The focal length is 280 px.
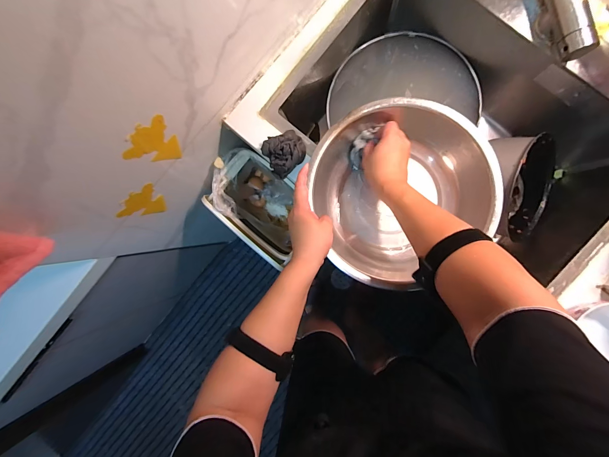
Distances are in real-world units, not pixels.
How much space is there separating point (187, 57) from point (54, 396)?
1.064 metres

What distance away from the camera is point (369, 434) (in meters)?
0.319

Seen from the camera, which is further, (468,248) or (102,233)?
(102,233)

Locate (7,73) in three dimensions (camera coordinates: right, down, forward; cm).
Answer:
(-24.1, -12.6, 22.9)

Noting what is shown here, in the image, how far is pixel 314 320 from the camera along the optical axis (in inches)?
31.84

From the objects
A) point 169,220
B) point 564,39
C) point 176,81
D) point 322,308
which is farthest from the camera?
point 322,308

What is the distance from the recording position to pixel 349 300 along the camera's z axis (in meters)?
1.215

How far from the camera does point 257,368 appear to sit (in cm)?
32.5

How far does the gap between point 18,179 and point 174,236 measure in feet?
1.442

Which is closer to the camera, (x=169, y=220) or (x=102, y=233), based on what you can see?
(x=102, y=233)

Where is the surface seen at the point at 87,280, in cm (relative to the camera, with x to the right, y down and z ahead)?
(-42.3, 10.2, 55.2)

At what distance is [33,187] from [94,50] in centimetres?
16.9

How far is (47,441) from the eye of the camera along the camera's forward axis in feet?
4.329

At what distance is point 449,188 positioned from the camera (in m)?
0.467

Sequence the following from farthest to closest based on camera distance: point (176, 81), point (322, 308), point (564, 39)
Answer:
1. point (322, 308)
2. point (564, 39)
3. point (176, 81)

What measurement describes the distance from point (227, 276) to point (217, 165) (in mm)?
833

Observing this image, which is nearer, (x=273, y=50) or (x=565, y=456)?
(x=565, y=456)

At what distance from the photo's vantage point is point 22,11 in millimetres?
212

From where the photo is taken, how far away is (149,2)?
0.276 meters

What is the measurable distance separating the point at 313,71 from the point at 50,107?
0.406 meters

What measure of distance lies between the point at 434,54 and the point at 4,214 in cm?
75.4

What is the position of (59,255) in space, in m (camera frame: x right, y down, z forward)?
(-0.374, 0.042, 0.432)

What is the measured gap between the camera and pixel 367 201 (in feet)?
1.627
